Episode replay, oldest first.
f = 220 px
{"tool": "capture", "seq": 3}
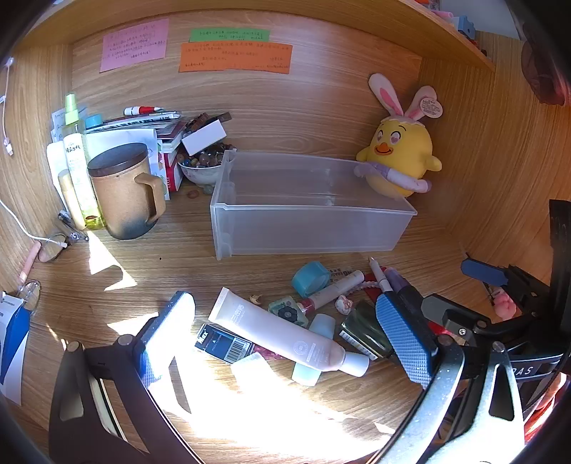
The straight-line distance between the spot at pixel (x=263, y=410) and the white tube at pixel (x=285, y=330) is eight centimetres.
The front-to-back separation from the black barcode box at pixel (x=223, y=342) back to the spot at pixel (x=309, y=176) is twenty centimetres.
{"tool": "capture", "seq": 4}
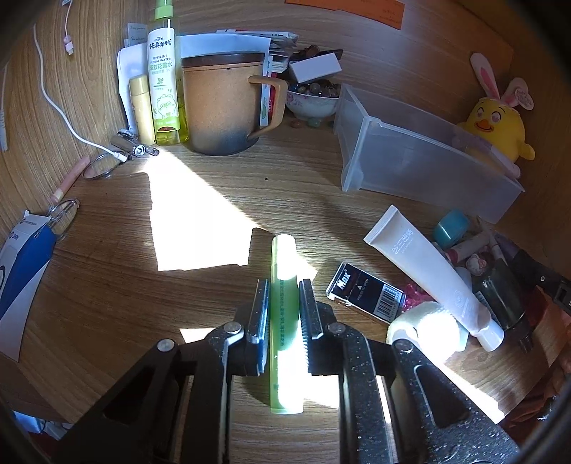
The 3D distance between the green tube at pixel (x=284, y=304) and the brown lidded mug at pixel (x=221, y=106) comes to nineteen centimetres.
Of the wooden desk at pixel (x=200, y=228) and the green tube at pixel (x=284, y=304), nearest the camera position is the green tube.
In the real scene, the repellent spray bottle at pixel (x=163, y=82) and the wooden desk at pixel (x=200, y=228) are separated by nineteen centimetres, point to point.
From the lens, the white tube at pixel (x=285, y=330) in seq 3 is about seventeen centimetres away.
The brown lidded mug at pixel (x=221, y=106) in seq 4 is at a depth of eighteen centimetres.
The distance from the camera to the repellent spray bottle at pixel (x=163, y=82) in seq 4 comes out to eighteen centimetres.
